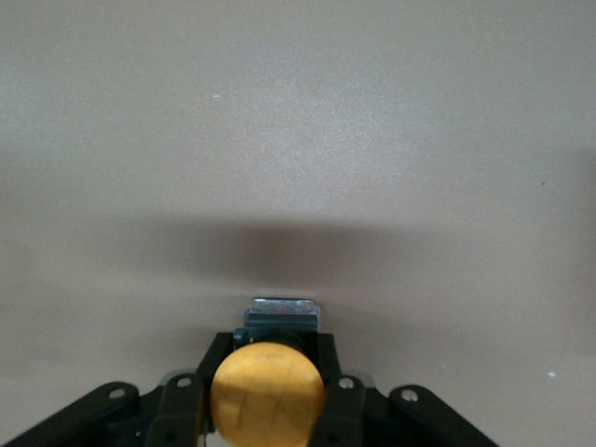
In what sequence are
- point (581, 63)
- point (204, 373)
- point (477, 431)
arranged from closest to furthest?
1. point (477, 431)
2. point (204, 373)
3. point (581, 63)

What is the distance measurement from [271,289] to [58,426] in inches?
4.45

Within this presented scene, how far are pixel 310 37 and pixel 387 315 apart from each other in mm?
152

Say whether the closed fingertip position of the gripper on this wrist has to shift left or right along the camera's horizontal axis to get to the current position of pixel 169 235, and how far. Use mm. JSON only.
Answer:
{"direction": "left", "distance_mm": 60}

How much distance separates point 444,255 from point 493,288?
33 mm

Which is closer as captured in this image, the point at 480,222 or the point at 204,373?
the point at 204,373

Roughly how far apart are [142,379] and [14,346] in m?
0.074

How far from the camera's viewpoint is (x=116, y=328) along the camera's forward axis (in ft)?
0.652

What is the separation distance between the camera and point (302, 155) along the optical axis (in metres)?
0.189

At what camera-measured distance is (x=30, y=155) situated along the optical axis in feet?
0.624

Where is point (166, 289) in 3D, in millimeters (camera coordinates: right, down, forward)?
(-73, 35, 196)

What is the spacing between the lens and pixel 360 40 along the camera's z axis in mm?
183

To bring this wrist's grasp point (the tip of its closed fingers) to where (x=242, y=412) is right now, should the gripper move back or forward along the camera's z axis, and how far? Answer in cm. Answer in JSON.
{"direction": "back", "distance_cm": 4.9}

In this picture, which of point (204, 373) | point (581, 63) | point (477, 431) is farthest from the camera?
point (581, 63)

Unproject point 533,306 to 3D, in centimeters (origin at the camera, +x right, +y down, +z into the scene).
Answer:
(12.7, 4.5, 19.5)

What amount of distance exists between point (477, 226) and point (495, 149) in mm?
41

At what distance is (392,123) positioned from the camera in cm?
18.7

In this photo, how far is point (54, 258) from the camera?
0.641 ft

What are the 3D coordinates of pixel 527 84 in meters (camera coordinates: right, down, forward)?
(0.117, -0.073, 0.184)

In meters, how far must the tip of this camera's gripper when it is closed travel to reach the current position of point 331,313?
0.045

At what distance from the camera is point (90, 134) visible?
189 millimetres

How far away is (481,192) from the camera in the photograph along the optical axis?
19.0 centimetres

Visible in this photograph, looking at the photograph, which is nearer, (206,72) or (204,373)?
(204,373)

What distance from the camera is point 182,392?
112mm

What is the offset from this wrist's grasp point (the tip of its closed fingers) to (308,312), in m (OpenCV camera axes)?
(0.015, -0.019, 0.006)

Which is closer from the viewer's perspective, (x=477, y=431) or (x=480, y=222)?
(x=477, y=431)
